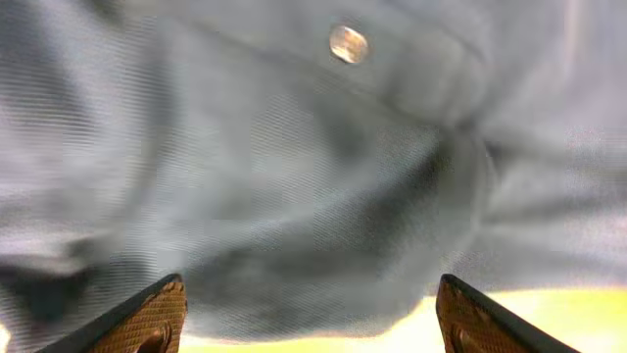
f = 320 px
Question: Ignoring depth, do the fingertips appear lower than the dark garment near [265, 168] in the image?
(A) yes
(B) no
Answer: A

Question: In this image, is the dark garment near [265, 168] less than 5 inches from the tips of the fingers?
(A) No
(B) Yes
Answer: B

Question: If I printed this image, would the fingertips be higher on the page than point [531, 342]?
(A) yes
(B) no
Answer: A

